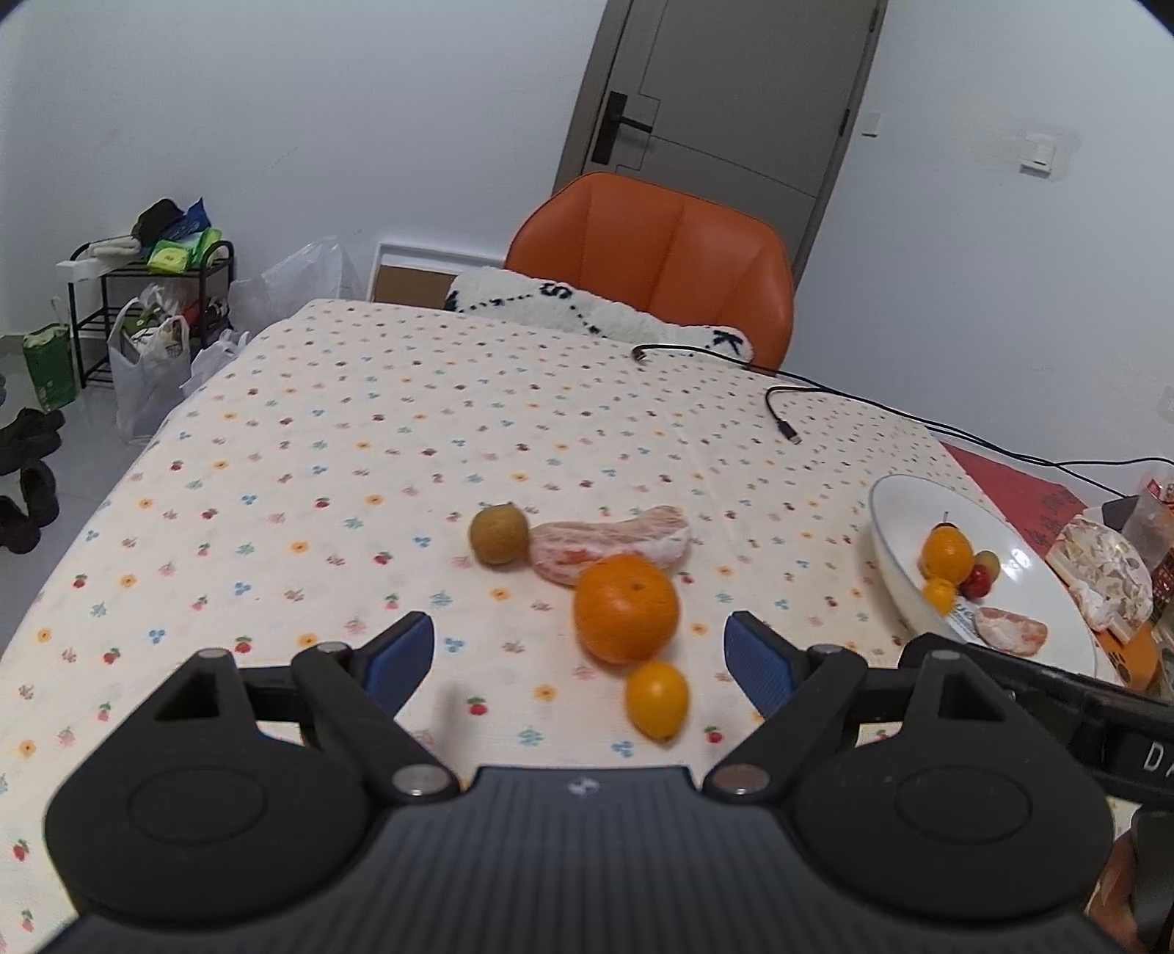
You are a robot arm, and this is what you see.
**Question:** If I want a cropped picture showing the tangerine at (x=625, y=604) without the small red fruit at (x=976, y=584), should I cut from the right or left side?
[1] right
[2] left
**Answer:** [1]

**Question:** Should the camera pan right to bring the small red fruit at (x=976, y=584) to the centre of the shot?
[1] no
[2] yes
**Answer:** [2]

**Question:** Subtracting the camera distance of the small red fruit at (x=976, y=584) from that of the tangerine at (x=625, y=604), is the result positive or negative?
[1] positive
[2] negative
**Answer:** [2]

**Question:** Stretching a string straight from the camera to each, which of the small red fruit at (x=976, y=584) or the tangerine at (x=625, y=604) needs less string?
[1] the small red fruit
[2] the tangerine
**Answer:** [2]

